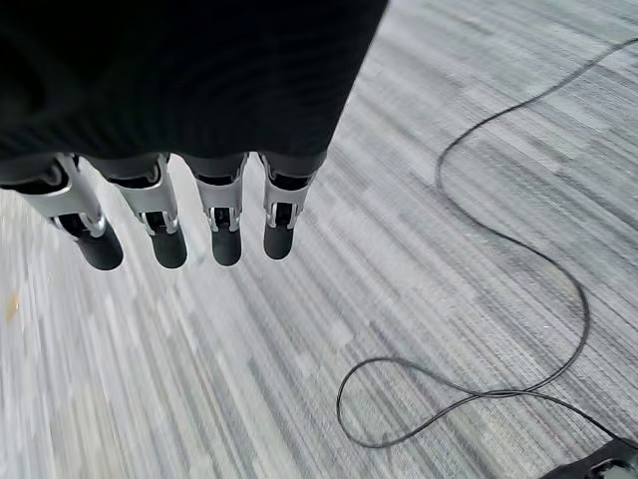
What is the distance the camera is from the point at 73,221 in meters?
0.101

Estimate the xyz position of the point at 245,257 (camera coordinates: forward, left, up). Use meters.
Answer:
(0.900, 0.161, -0.006)

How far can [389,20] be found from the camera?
101.4 centimetres

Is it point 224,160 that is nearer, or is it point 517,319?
point 224,160

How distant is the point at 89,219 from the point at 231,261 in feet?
0.242

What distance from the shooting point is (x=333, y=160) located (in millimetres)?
886

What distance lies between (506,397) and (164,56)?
704 mm

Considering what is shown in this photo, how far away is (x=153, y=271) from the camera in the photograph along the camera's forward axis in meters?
1.018

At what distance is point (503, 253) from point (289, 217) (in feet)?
2.107

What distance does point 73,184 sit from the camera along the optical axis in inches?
3.33

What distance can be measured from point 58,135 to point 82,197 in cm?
4.6

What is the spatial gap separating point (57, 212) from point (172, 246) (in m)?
0.057

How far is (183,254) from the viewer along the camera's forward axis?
0.157m

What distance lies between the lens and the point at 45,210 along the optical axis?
3.43 inches

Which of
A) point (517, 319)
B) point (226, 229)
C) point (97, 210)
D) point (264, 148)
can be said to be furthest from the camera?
point (517, 319)

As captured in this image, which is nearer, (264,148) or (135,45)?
(135,45)

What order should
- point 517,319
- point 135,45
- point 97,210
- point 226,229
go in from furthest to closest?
1. point 517,319
2. point 226,229
3. point 97,210
4. point 135,45

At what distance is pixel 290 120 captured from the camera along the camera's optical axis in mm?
65

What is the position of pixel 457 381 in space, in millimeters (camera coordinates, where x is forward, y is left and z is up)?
(603, -296, -240)

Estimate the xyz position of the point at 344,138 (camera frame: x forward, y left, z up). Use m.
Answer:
(0.898, -0.121, 0.335)

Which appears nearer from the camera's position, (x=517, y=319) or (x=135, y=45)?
(x=135, y=45)

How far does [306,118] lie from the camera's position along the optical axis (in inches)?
2.62
